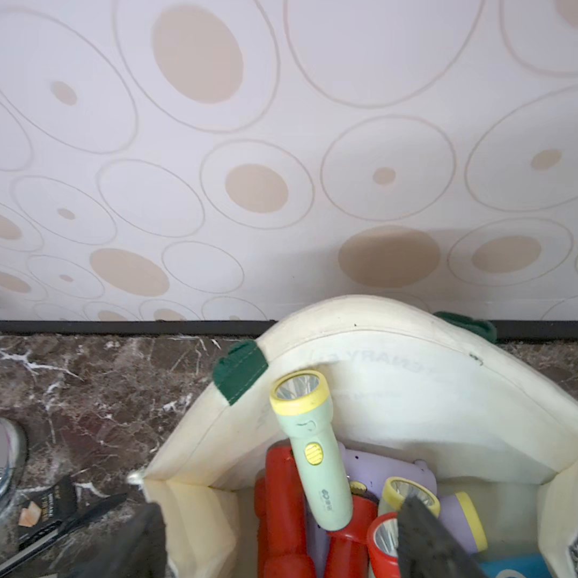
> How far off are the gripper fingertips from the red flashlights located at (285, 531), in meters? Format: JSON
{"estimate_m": 0.252}
